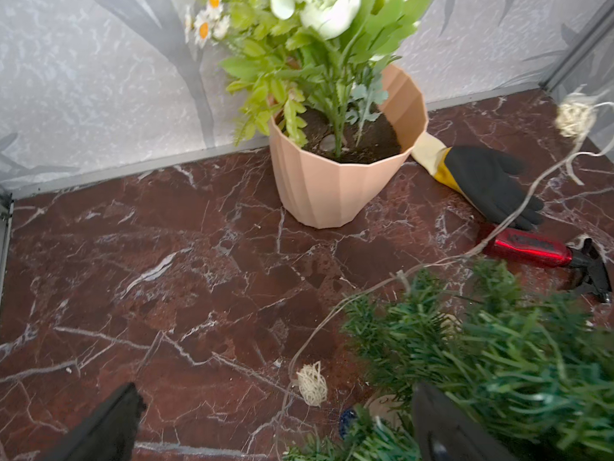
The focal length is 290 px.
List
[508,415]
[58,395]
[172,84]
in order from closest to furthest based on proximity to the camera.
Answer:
1. [508,415]
2. [58,395]
3. [172,84]

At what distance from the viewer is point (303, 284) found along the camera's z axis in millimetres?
447

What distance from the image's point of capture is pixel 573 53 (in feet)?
2.34

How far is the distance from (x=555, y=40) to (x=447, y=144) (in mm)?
332

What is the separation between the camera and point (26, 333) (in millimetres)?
357

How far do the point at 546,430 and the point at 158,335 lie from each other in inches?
15.79

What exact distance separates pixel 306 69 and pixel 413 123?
19.6 cm

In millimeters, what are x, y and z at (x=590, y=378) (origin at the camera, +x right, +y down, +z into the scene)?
(115, 57, 133)

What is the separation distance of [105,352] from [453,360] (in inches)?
16.30

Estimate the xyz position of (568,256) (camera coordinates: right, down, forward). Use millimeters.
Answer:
(391, 37, 491)

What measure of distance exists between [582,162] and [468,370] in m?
0.68

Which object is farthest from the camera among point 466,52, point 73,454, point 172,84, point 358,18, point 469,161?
point 466,52

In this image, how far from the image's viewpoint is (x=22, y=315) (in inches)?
14.41

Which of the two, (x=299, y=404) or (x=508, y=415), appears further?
(x=299, y=404)

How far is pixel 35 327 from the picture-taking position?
36.2cm

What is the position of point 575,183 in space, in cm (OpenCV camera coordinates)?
(50.0, -8.2, 61.2)

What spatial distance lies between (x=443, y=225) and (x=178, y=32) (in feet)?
1.64

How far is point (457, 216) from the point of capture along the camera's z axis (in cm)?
54.1

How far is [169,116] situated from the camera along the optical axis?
47.8 centimetres

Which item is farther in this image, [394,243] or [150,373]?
[394,243]

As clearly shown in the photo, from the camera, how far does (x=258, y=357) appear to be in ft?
1.29

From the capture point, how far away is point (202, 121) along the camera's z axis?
51.2cm

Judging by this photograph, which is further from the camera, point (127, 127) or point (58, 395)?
point (127, 127)
